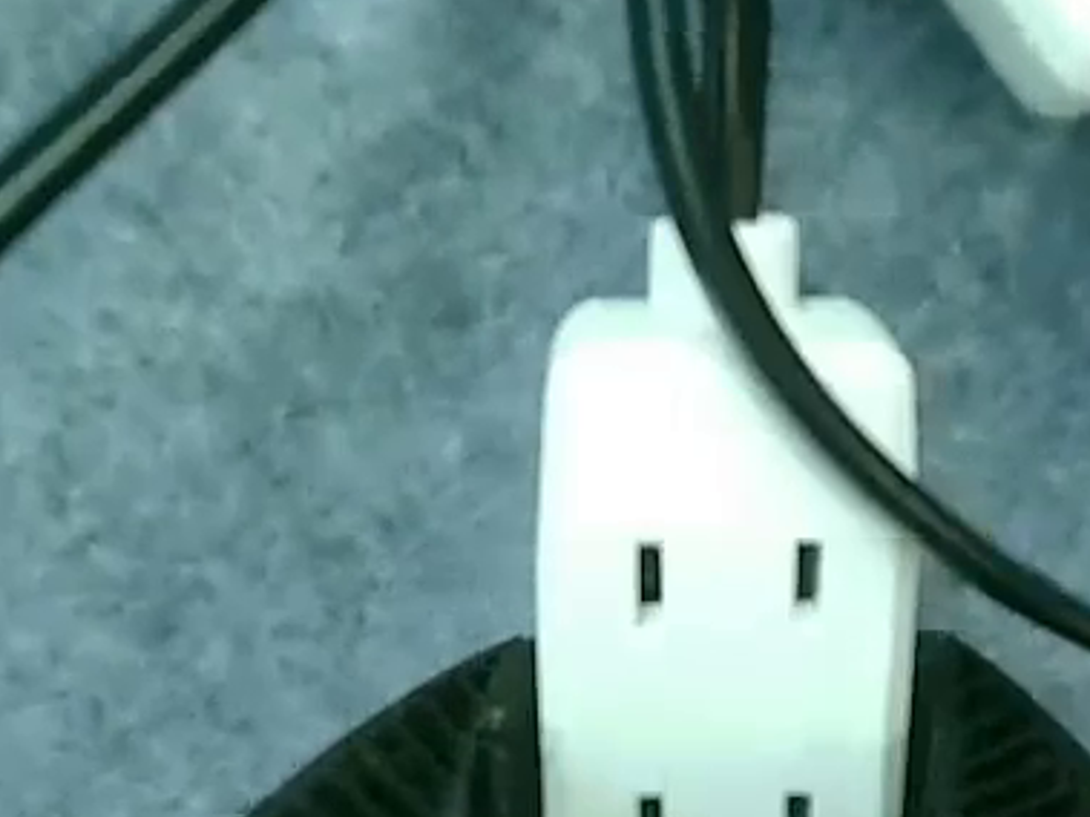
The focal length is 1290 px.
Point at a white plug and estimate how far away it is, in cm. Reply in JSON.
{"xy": [723, 591], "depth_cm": 10.8}
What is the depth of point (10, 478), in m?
0.13
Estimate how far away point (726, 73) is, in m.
0.11
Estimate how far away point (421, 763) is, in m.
0.11
